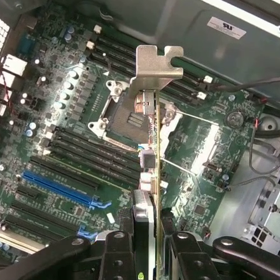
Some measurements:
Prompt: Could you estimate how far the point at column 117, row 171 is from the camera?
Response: 30.9 centimeters

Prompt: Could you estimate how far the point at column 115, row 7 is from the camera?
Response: 25.7 centimeters

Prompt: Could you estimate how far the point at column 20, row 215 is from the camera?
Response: 30.9 centimeters

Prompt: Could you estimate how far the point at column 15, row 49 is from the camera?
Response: 28.4 centimeters

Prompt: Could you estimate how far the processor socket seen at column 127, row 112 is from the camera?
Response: 30.8 centimeters

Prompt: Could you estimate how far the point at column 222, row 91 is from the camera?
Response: 31.8 centimeters

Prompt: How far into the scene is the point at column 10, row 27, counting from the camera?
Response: 26.2 centimeters

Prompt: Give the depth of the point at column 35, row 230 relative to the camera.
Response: 30.8 centimeters

